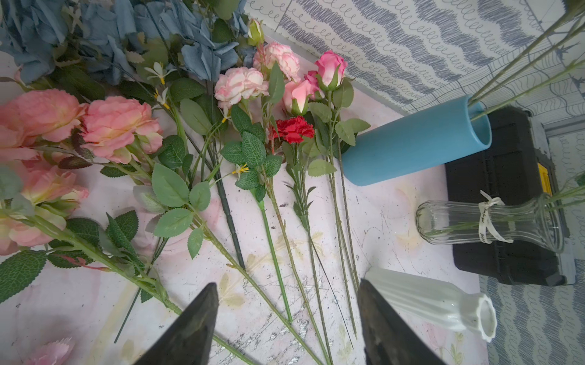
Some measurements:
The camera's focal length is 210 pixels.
Prompt: how much left or right till im lined up with the matte blue cylindrical vase located at [435, 136]
[centimeters]
Response: Right: 19.9 centimeters.

Prompt: I want to point straight at the matte blue cylindrical vase located at [435, 136]. In my camera view, up or down?
Response: Up.

Prompt: In gripper-forward terms, how far away is the matte blue cylindrical vase located at [435, 136] from the tips, in centimeters?
Response: Roughly 20.8 centimeters.

Prompt: Forward gap along the gripper's pointing direction between gripper tips and the small white ribbed vase located at [421, 295], in centimeters?
Response: Roughly 13.8 centimeters.

Prompt: what correction lines the end effector up with the red carnation? horizontal and vertical
[centimeters]
Response: Right: 0.8 centimeters, up: 0.9 centimeters.

Prompt: What vertical offset, in the gripper frame, lies between the small white ribbed vase located at [421, 295] and the gripper's approach axis, in centimeters?
Response: Down: 20.1 centimeters.

Prompt: Could you work out how far sideways the hand needs to shift to line up with the small white ribbed vase located at [421, 295], in centimeters?
Response: Right: 20.2 centimeters.

Prompt: Project the fingertip-to-red carnation vector onto the approach axis: how long is it, in centimeters?
Response: Roughly 25.0 centimeters.

